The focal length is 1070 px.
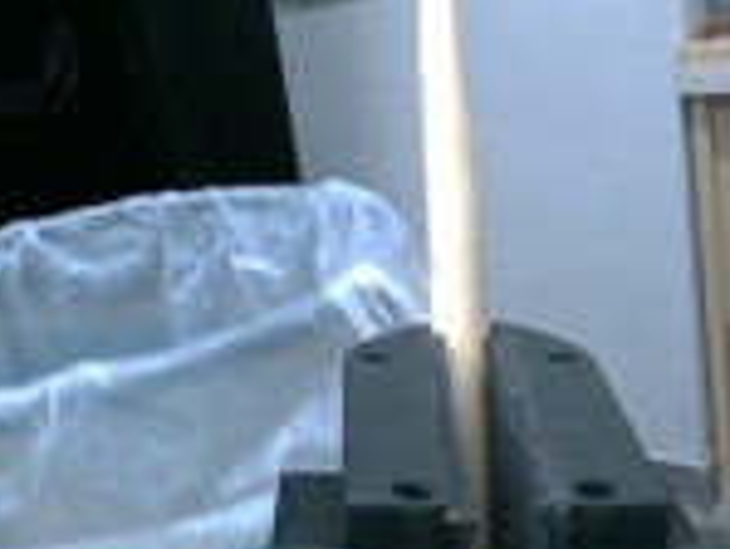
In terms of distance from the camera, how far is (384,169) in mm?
1862

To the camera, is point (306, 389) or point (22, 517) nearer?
point (22, 517)

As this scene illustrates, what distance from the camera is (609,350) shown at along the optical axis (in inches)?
68.19

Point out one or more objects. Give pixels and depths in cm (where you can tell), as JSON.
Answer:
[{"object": "chopstick", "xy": [448, 129]}, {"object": "bin", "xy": [46, 433], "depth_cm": 26.1}]

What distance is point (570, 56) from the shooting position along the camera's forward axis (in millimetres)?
1596

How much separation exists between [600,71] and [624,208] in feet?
0.69

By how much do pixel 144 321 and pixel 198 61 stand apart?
1231 millimetres

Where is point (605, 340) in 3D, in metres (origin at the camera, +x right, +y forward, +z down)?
(0.392, 1.735, 0.109)

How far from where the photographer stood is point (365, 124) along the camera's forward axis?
1854mm

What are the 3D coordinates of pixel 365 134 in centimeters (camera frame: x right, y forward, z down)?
(0.0, 186.2, -23.9)

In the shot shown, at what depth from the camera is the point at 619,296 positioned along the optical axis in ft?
5.55

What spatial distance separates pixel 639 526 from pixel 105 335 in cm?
42.3

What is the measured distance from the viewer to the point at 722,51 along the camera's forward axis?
1.48m

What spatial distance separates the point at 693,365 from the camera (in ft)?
5.44

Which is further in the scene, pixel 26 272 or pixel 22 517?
pixel 26 272

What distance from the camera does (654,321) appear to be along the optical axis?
1670mm

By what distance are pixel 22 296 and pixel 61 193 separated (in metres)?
1.28
